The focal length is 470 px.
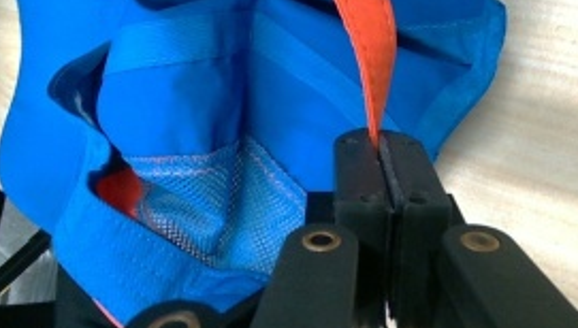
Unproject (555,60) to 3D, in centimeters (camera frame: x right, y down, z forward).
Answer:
(7.4, -2.9, 12.1)

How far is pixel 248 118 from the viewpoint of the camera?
17.8 centimetres

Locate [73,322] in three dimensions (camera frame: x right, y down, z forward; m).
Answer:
(-0.161, 0.119, 0.372)

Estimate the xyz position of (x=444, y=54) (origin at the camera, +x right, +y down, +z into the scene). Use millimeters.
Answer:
(42, -30, 121)

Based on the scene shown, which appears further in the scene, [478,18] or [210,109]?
[210,109]

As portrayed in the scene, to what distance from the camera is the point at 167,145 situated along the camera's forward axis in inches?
6.60

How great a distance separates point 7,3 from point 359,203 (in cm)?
30.0

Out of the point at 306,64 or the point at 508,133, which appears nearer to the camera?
the point at 508,133

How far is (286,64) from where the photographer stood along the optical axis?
168 millimetres

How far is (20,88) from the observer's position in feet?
0.882

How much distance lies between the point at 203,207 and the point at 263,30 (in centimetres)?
6.9

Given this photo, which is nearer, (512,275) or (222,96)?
(512,275)

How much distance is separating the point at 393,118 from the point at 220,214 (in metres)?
0.078

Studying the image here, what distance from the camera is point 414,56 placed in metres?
0.124

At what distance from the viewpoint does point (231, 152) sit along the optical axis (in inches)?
6.83

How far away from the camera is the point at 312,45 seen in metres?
0.162

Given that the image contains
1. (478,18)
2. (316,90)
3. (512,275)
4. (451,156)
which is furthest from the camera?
(316,90)

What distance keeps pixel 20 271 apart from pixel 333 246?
4.364ft

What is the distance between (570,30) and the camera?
11.8 cm

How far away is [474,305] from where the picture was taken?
6.0 centimetres

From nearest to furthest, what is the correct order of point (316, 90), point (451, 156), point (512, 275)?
point (512, 275), point (451, 156), point (316, 90)

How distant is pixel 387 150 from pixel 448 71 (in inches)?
1.64
